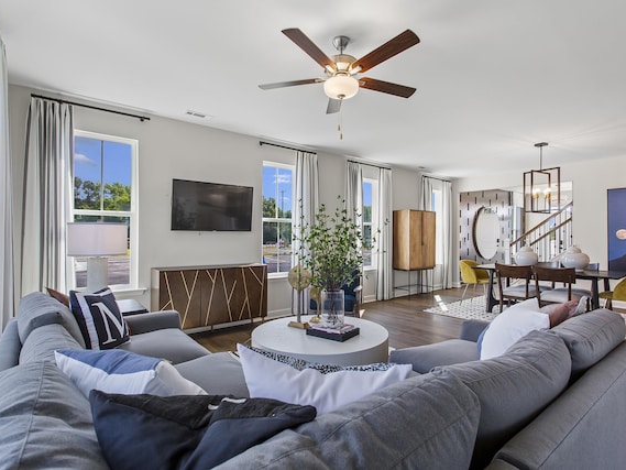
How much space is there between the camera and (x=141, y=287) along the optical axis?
14.0 ft

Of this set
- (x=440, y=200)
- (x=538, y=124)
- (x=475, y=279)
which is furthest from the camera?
(x=440, y=200)

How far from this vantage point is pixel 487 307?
562cm

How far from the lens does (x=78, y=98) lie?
3830 millimetres

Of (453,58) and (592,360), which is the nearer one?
(592,360)

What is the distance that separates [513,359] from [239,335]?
372 centimetres

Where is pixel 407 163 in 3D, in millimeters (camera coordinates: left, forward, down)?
(-1805, 6873, -1360)

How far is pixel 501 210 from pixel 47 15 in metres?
9.85

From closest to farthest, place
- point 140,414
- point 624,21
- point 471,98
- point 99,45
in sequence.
1. point 140,414
2. point 624,21
3. point 99,45
4. point 471,98

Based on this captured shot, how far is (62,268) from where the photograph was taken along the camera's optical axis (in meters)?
3.66

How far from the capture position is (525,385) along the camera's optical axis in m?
1.00

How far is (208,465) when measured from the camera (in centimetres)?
64

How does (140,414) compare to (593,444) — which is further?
(593,444)

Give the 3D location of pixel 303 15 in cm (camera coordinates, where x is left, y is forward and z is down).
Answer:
(6, 230, -138)

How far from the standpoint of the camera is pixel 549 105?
3653mm

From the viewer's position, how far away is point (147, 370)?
3.14ft

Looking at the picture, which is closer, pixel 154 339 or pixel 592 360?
pixel 592 360

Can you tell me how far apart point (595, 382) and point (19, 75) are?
178 inches

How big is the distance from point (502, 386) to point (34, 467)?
3.25 ft

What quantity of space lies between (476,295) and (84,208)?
267 inches

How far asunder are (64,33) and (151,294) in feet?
8.87

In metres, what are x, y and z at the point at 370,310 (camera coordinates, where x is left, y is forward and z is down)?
(-0.93, 5.85, 1.22)

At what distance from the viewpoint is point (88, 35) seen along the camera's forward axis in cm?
262
